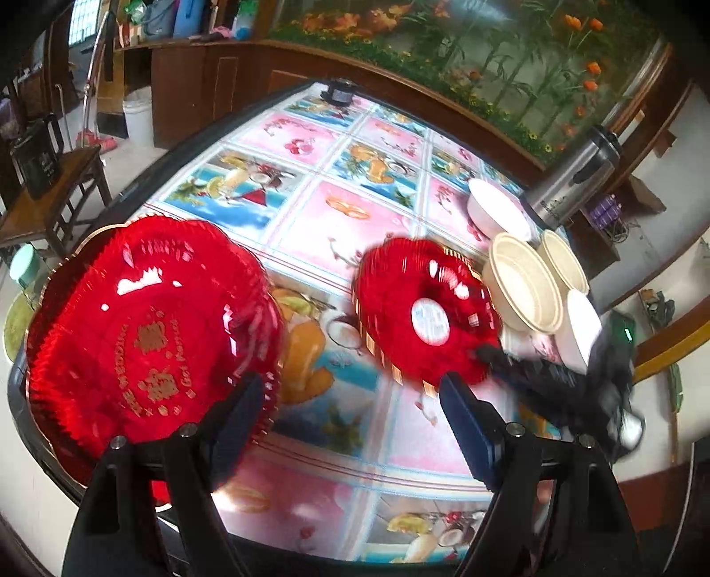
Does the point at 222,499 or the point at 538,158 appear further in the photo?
the point at 538,158

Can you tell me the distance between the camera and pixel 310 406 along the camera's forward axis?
0.614 ft

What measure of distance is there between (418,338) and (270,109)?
0.445 metres

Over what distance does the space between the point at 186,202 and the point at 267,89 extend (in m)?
1.275

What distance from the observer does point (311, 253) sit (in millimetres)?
255

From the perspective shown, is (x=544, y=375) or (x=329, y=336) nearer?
(x=544, y=375)

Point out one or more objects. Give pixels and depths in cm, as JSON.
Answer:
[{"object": "fruit-print tablecloth", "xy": [337, 213], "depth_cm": 29.3}]

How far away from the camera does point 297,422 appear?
0.585 feet

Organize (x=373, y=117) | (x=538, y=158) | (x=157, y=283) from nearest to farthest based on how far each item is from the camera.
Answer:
(x=157, y=283), (x=373, y=117), (x=538, y=158)

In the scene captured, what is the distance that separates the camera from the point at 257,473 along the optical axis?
15.0 centimetres

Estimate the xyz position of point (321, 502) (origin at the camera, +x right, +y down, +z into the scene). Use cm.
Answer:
(-2.1, 14.0, 15.2)

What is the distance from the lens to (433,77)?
902 millimetres

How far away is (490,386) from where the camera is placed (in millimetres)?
249

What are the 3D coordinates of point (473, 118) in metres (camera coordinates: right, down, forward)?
(0.561, -0.841, 0.962)

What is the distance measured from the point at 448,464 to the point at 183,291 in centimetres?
26.2

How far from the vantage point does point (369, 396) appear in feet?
0.675

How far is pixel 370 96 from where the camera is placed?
53.7 cm

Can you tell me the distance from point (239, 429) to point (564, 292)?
1.648ft
